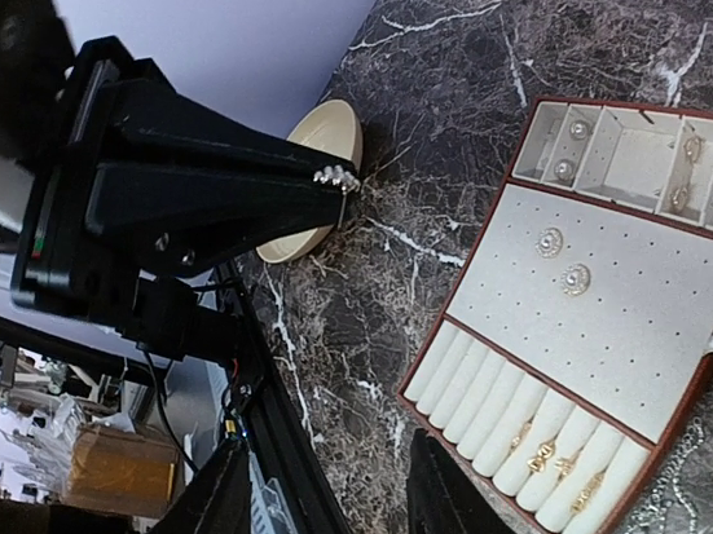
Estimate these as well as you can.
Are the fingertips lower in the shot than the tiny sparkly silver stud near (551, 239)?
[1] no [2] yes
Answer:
2
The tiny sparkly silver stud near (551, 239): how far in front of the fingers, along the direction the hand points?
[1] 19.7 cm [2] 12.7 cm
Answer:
2
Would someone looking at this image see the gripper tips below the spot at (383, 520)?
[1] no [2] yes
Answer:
1
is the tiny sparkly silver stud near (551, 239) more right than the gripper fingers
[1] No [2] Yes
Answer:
2
